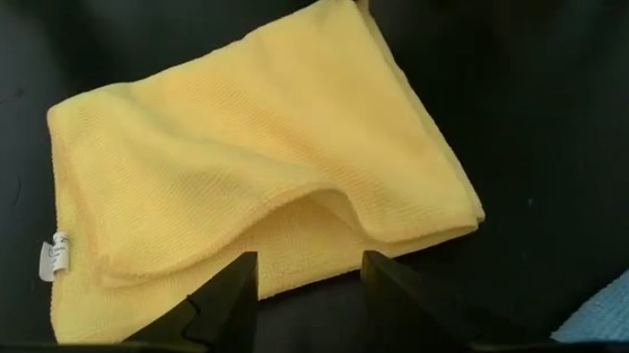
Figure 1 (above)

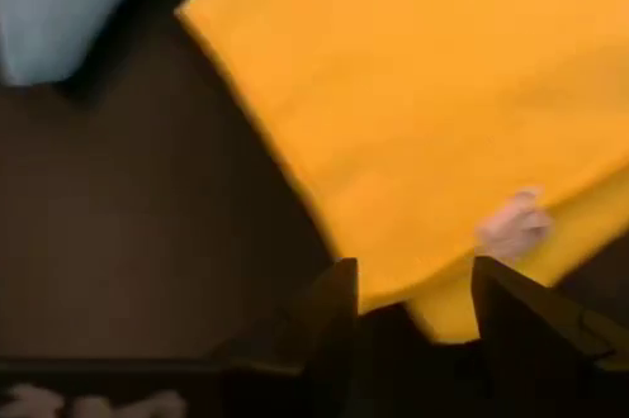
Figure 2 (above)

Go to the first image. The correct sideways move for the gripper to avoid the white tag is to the right.
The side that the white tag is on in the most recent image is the right.
